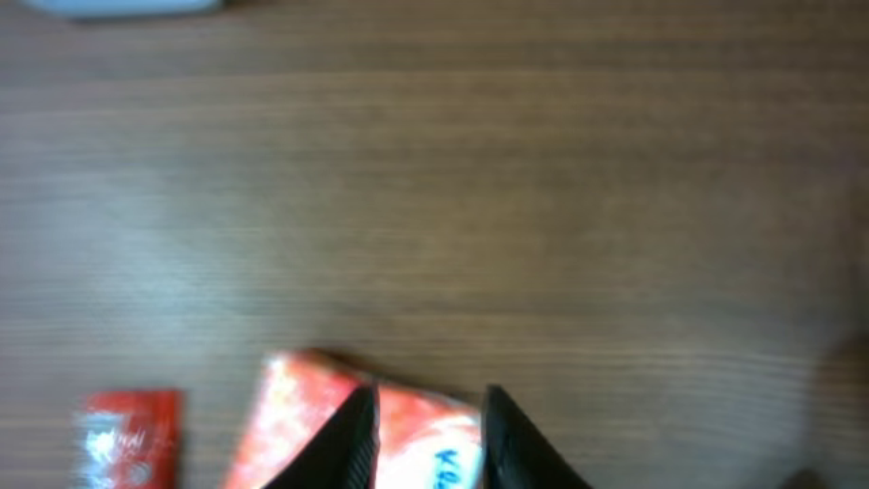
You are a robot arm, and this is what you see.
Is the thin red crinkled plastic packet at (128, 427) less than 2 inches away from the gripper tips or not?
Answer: no
